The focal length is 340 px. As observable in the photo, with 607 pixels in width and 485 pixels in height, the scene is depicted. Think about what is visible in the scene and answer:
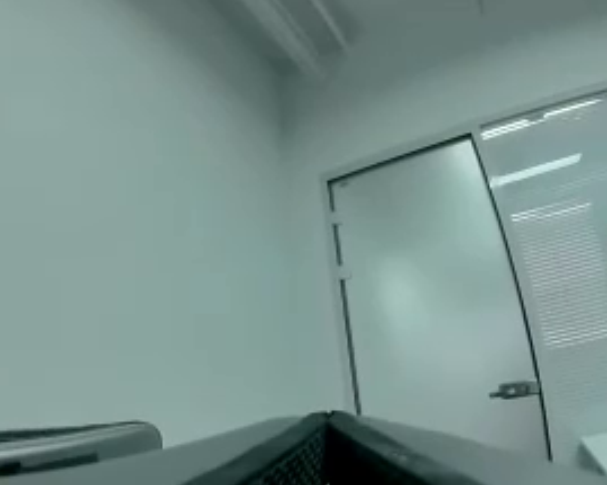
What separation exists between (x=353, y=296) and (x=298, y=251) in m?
0.459

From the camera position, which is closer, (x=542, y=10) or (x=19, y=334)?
(x=19, y=334)

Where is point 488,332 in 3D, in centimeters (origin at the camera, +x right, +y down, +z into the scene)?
(87.4, 43.2, 144.9)

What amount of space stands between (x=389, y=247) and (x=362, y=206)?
0.315 metres

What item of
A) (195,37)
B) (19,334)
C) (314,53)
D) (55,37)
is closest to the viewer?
(19,334)

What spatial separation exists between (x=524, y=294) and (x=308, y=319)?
116.9 cm

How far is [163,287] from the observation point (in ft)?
4.063

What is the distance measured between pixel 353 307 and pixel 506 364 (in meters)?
0.850

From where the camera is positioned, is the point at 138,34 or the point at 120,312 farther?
the point at 138,34

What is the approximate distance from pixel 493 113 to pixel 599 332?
125.6cm

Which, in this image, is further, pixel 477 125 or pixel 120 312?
pixel 477 125

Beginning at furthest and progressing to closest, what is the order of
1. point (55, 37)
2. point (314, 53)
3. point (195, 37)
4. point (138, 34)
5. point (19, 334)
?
point (314, 53) > point (195, 37) > point (138, 34) > point (55, 37) > point (19, 334)

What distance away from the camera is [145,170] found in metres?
1.294

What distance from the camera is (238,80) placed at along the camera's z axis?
205.8 cm

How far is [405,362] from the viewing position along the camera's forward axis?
1.628 metres

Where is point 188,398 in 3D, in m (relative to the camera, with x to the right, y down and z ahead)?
(-0.436, 0.578, 1.185)

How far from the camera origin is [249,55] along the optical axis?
2.259m

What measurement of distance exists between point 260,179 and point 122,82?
94.4cm

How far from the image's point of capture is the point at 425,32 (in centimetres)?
204.5

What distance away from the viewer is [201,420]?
120.4cm

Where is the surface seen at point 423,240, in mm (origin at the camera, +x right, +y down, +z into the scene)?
(637, -12, 1745)

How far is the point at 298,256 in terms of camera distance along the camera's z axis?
82.89 inches

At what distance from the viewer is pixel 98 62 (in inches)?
45.88
